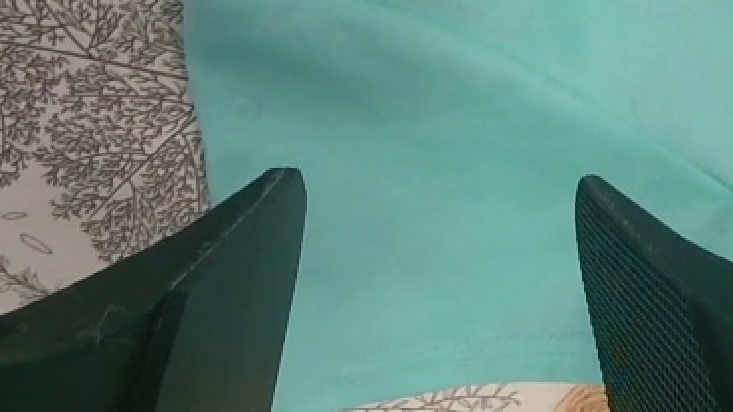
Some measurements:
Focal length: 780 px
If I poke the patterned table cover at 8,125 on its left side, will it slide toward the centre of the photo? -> Yes.
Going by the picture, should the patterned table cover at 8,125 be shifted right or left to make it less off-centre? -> Right.
